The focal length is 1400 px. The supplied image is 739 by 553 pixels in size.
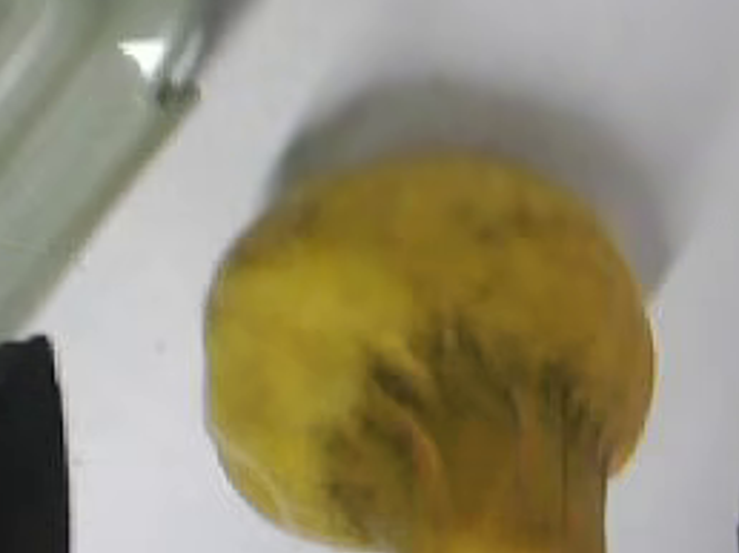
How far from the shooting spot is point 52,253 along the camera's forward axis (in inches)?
8.29

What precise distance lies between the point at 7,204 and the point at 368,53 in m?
0.076

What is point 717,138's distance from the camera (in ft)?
0.828

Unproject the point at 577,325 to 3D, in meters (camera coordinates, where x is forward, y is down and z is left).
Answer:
(0.212, 0.007, -0.031)

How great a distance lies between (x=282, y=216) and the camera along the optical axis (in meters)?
0.223

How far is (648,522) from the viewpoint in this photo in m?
0.279

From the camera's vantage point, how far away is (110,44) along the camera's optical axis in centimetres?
19.5

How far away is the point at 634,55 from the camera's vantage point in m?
0.249

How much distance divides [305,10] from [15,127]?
69 millimetres

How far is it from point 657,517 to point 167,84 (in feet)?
0.451

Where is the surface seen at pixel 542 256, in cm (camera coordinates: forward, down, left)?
(21.6, -0.3, -2.7)

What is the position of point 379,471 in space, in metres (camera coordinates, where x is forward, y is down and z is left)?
(0.200, 0.027, -0.001)

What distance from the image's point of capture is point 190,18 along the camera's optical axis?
0.196 meters

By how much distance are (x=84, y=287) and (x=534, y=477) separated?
0.115 meters

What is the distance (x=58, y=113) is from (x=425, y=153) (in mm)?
63

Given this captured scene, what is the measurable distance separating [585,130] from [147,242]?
0.085 metres

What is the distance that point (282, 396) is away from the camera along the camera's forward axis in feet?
0.695

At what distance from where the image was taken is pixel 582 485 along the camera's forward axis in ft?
0.647
